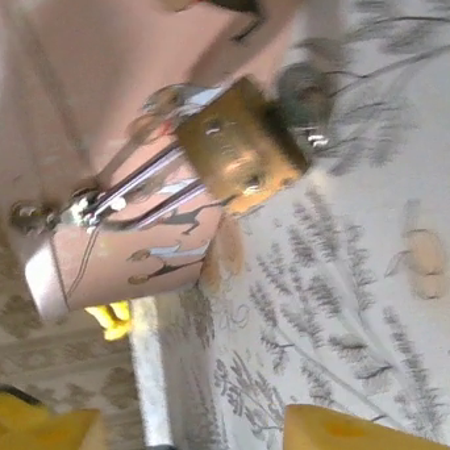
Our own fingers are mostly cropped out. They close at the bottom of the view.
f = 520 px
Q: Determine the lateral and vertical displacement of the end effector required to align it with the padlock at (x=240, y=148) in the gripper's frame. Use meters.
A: Shift 0.01 meters to the right and 0.04 meters up.
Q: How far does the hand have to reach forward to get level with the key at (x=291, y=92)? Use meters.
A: About 0.07 meters.
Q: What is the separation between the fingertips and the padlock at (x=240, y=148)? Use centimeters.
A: I'd put it at 7 centimeters.
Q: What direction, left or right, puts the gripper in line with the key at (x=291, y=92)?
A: My answer: right.
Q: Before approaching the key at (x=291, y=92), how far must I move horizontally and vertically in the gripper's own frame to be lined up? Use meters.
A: The in-plane displacement from the gripper axis to the key at (x=291, y=92) amounts to 0.03 meters to the right and 0.05 meters up.
